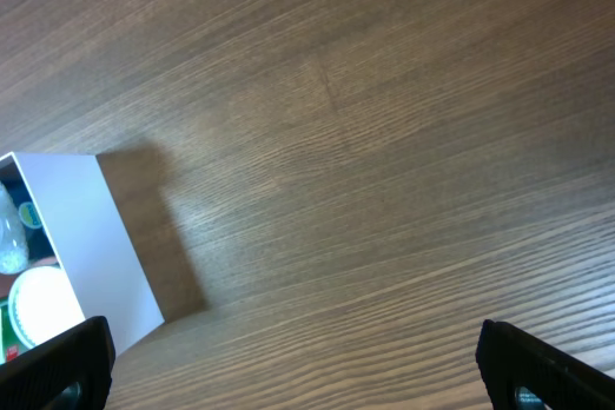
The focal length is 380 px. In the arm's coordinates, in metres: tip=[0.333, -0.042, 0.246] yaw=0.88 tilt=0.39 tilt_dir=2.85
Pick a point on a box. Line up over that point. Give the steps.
Box: pixel (64, 179)
Where the gripper would land: (351, 216)
Error right in the picture ≈ -0.259 m
Error up in the picture ≈ 0.032 m
Picture right, in the arm's axes = (cos(yaw), sin(yaw)) = (cos(0.88), sin(0.88)) = (0.637, 0.771)
Picture up, in the arm's axes = (-sin(yaw), cos(yaw)) = (-0.771, 0.637)
Move = error right · picture right + error up · picture up = -0.259 · (0.637, 0.771) + 0.032 · (-0.771, 0.637) = (-0.190, -0.179) m
Target = tip + move = (0.333, -0.042) + (-0.190, -0.179) = (0.143, -0.221) m
Length of the move = √((-0.190)² + (-0.179)²) = 0.261 m
Lined up before the move (within 0.02 m)? 0.261 ≥ 0.02, so no
